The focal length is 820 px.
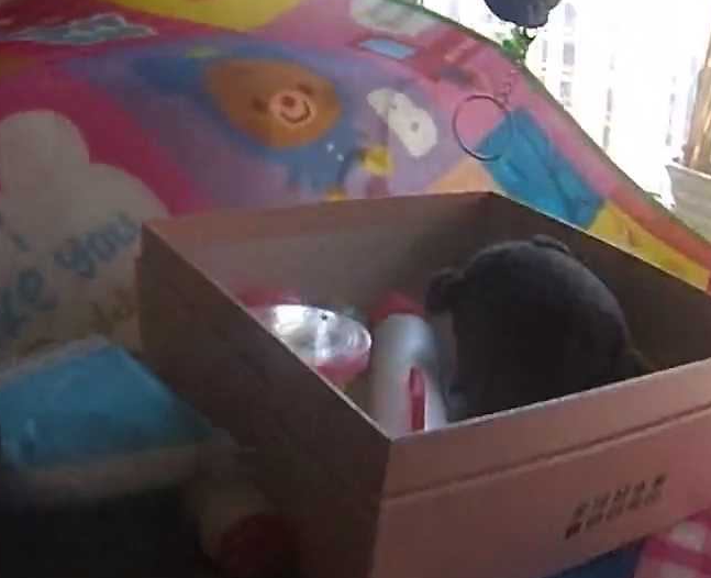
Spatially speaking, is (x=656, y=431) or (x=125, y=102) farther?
(x=125, y=102)

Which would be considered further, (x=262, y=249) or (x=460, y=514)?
(x=262, y=249)

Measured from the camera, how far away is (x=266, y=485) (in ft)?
0.84

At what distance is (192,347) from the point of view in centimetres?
30.5

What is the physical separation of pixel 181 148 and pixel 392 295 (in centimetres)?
13.5

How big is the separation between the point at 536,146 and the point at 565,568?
413 millimetres

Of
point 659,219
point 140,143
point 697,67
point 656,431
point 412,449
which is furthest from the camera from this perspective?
point 697,67

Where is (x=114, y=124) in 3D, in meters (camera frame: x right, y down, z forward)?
(-0.122, -0.089, 0.416)

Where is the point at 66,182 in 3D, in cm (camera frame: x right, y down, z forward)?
(-13.9, -5.5, 38.7)

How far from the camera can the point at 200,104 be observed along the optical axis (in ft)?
1.48

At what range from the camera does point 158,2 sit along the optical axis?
0.64m

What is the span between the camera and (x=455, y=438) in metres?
0.21

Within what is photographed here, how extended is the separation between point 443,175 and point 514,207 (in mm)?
113

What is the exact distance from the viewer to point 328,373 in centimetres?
28.9

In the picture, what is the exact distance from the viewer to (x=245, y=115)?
46.1 centimetres

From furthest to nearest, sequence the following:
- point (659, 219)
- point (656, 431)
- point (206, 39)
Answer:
point (659, 219), point (206, 39), point (656, 431)

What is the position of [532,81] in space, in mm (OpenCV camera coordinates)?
(148, -171, 653)

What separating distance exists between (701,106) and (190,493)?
5.837 ft

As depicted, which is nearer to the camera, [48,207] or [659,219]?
[48,207]

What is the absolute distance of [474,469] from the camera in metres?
0.21

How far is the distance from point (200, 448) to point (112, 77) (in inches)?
10.65

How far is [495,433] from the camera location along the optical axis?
0.21m

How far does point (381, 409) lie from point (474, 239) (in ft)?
0.61
